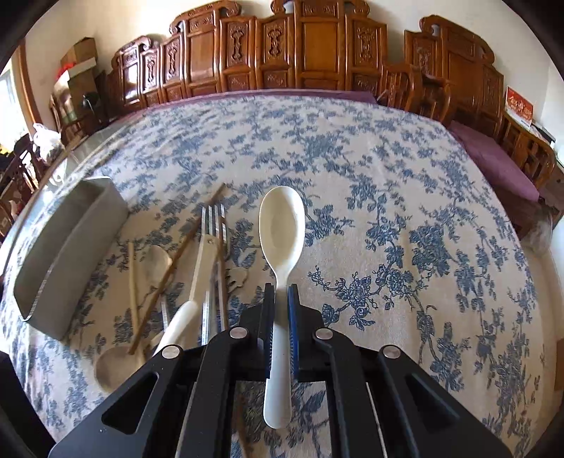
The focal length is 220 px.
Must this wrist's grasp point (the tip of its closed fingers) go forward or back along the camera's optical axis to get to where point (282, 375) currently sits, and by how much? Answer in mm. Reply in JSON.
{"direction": "back", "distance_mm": 36}

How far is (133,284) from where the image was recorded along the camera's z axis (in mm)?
172

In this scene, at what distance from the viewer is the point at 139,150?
366 millimetres

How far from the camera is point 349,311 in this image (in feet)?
0.49

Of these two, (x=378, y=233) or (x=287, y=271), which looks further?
(x=378, y=233)

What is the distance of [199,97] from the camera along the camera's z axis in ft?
3.47

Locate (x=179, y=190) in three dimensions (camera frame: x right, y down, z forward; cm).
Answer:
(-13.2, -6.2, 25.6)

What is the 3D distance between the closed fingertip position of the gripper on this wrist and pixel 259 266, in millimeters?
55

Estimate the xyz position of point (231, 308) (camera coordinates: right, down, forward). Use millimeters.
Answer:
(-38, 54, 158)

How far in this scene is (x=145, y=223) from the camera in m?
0.22

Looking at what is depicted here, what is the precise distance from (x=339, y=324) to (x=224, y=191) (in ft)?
0.62

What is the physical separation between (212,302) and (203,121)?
1.403ft

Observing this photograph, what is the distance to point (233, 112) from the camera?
1.423 ft

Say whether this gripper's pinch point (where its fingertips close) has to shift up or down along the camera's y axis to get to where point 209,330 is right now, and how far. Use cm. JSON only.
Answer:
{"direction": "down", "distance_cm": 3.2}

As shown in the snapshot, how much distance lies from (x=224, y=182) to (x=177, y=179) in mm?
78

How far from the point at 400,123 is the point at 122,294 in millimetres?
566

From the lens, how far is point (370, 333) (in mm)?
138

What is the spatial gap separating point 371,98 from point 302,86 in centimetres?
38.0

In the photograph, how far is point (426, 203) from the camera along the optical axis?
218 millimetres

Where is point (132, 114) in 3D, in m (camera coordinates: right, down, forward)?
(-1.129, -0.938, 1.165)

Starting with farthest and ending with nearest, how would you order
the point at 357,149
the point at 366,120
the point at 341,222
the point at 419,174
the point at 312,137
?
the point at 366,120, the point at 312,137, the point at 357,149, the point at 419,174, the point at 341,222

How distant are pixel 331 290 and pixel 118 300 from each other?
7.77 inches

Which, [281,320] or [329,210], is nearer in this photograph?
[281,320]

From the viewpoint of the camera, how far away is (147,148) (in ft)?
1.19

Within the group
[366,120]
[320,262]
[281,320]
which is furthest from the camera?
[366,120]

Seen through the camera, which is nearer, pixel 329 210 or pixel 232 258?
pixel 232 258

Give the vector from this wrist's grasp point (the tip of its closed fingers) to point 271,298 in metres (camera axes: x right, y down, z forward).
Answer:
(-0.006, -0.005, -0.021)
